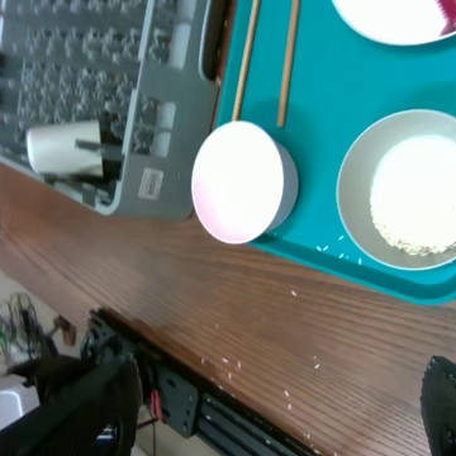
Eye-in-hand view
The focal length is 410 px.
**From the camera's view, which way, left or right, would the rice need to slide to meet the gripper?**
Left

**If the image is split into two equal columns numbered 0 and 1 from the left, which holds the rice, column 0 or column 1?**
Column 1

